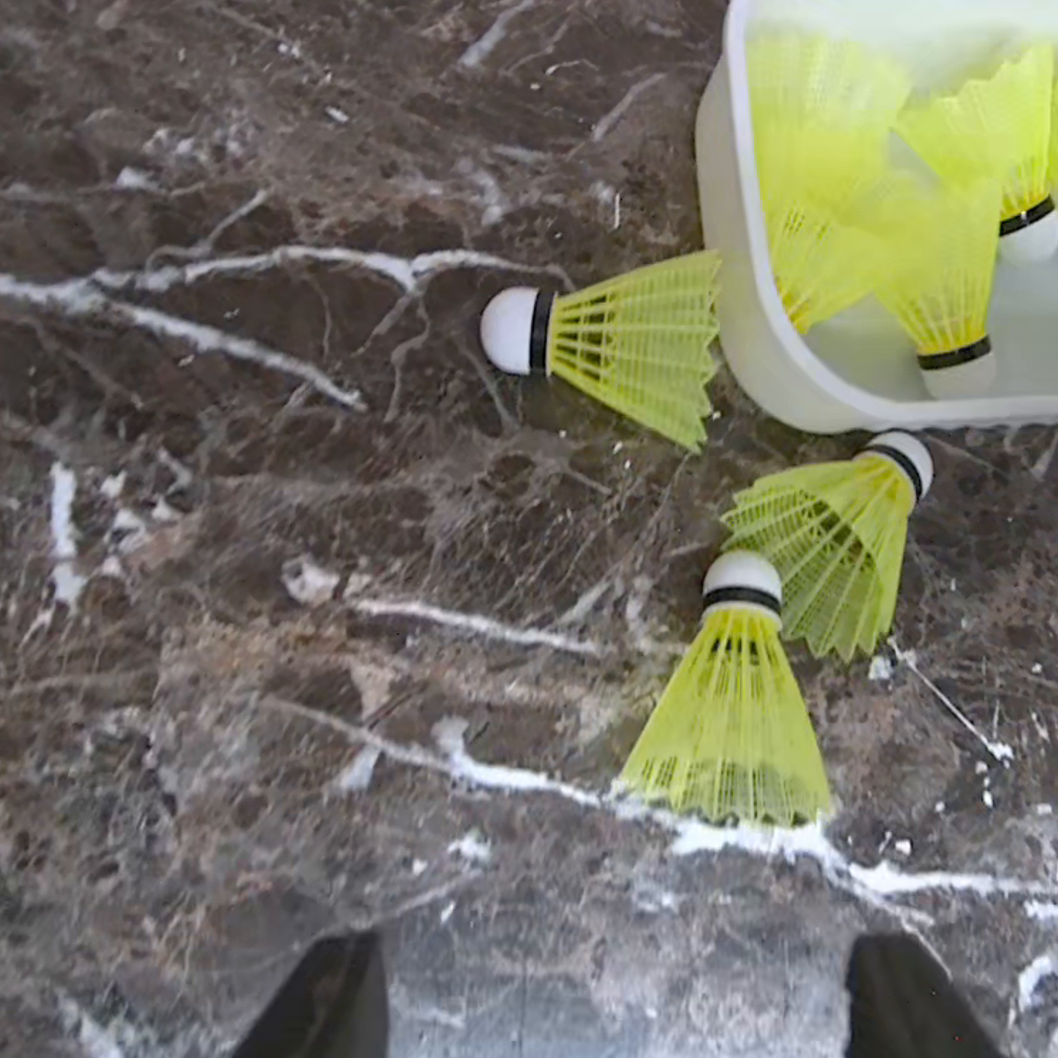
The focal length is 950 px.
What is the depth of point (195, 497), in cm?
29.5
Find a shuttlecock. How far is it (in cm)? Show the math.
Pixel: (628, 335)
Edges: (482, 341), (712, 351)
Size in the image = √((712 − 482)² + (351 − 341)²) = 230 px
True size ≈ 7.6 cm
Distance = focal length × true size ÷ size in the image = 950 × 7.6 ÷ 230 = 31.4 cm
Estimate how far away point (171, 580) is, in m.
0.29
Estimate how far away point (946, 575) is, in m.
0.36
